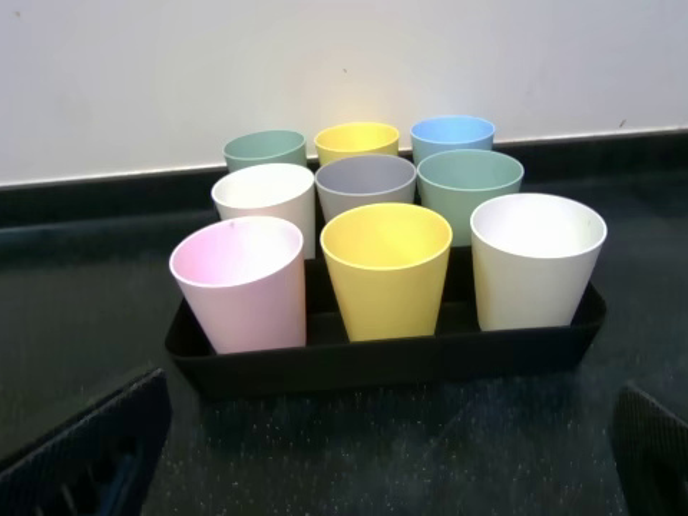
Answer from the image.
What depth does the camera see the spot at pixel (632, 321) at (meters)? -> roughly 0.314 m
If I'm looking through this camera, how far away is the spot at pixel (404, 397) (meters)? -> roughly 0.280 m
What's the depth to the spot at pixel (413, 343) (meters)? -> roughly 0.266 m
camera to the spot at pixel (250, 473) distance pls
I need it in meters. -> roughly 0.249 m
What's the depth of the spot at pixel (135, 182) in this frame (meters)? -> roughly 0.490 m
